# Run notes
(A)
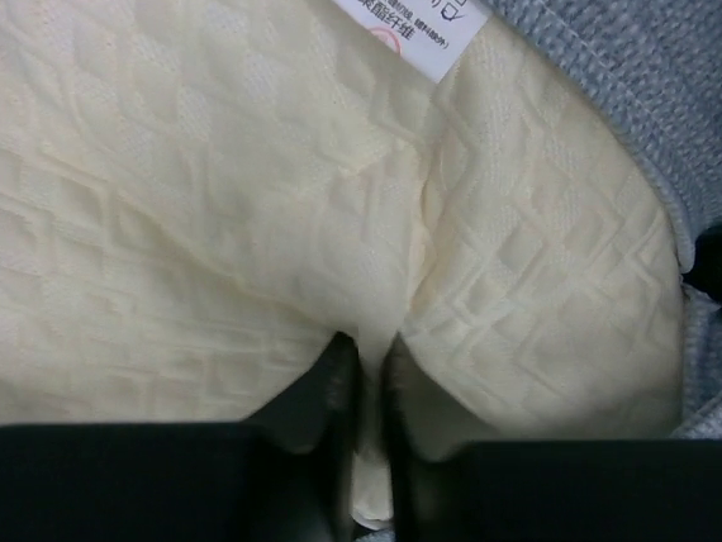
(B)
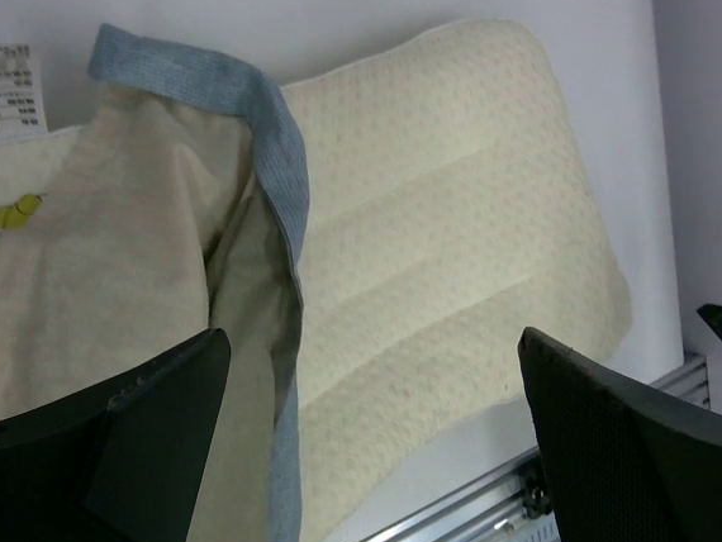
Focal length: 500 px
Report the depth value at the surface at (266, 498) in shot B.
30.9 cm
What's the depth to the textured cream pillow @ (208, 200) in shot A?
11.5 cm
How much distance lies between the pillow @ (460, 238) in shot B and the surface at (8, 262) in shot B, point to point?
32.3 cm
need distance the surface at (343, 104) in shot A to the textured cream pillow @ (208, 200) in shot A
3.8 cm
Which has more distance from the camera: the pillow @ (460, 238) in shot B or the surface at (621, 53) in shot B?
the surface at (621, 53) in shot B
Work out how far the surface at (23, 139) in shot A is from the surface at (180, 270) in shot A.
4.6 cm
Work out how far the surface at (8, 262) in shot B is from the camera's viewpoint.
25.1 cm
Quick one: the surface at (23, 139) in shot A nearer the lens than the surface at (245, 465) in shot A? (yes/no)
no
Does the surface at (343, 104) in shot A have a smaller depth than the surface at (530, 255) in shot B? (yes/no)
yes
